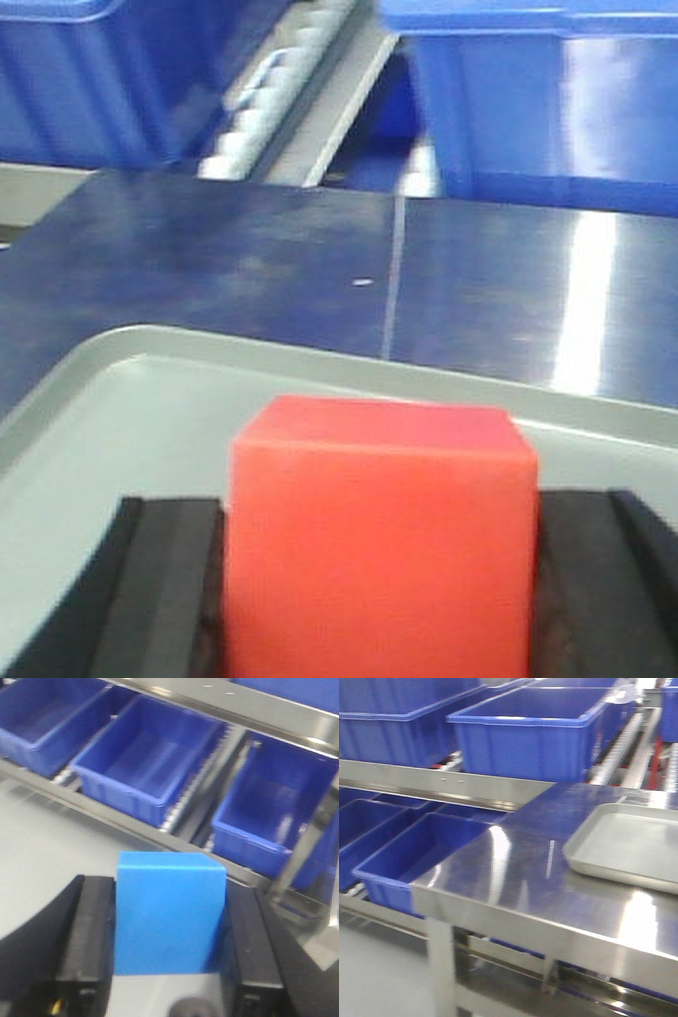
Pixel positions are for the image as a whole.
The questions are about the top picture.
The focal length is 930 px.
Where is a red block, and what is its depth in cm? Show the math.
Pixel: (380, 591)
Edges: (222, 563), (532, 585)
Size in pixels = sqrt((532 - 222)^2 + (585 - 563)^2) = 311 px
Real size: about 3.5 cm
Depth = focal length * real size / size in pixels = 930 * 3.5 / 311 = 10.5 cm
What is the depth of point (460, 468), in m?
0.102
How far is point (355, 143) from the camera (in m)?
0.719
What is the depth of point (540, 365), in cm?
47.9
